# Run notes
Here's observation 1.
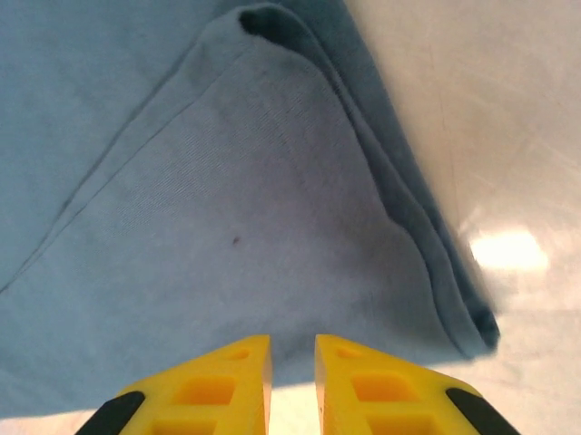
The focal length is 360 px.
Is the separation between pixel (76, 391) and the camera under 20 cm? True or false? False
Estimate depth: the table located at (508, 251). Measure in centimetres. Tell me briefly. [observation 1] Maybe 9.2 cm.
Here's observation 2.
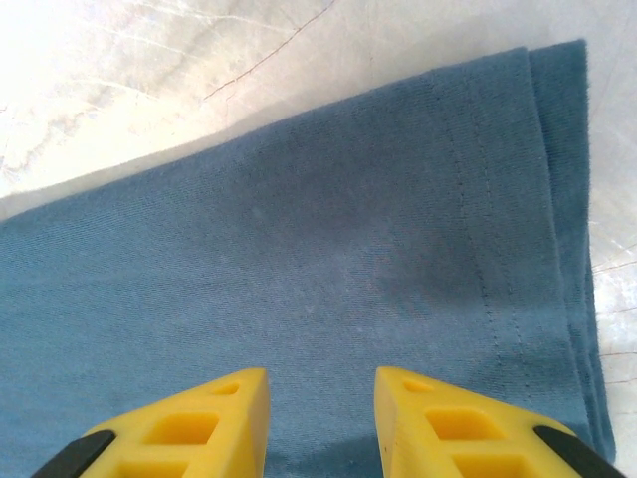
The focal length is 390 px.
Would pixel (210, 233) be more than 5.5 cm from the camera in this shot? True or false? True
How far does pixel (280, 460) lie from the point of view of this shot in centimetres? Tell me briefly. About 14.4 cm from the camera.
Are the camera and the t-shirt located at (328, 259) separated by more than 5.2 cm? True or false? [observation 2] True
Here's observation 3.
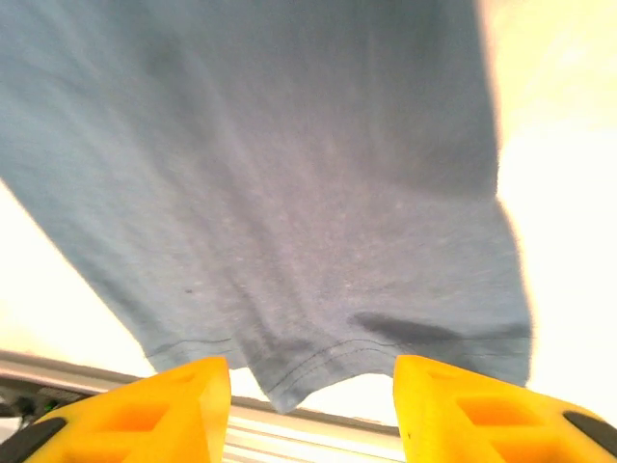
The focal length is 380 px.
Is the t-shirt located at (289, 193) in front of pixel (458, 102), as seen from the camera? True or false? False
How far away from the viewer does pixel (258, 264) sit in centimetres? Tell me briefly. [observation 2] It's about 11.8 cm away.
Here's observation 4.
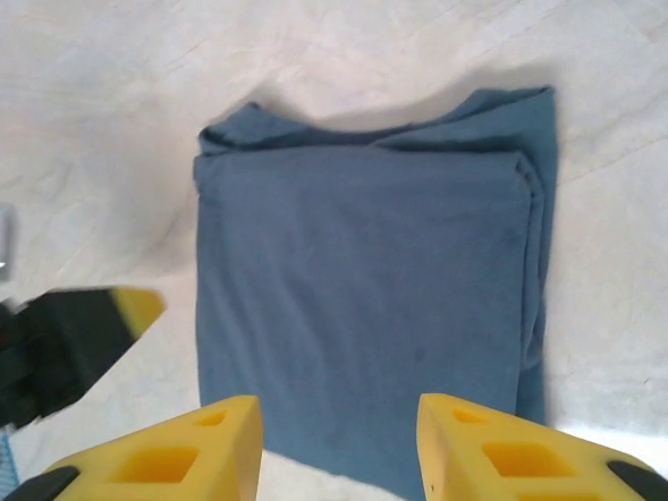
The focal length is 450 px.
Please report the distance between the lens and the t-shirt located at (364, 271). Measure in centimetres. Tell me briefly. Roughly 26.7 cm from the viewpoint.
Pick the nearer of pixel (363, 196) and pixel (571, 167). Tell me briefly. Pixel (571, 167) is nearer.
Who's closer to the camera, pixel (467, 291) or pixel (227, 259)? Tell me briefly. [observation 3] Pretty sure it's pixel (467, 291).
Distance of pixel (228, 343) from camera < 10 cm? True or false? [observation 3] False
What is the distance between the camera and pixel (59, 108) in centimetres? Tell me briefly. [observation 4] 42.0 cm or so.
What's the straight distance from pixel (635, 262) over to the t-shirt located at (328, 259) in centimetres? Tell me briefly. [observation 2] Looks like 7.9 cm.
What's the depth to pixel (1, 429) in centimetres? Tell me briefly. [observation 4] Roughly 23.8 cm from the viewpoint.
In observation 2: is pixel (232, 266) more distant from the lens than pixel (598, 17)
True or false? True
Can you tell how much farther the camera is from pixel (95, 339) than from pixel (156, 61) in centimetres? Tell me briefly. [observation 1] Looks like 9.9 cm.
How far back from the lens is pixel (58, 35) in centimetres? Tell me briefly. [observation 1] It's 11.0 cm away.
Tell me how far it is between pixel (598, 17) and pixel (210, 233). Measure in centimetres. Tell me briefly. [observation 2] 10.8 cm
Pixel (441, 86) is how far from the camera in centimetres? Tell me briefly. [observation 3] It's roughly 11.3 cm from the lens.
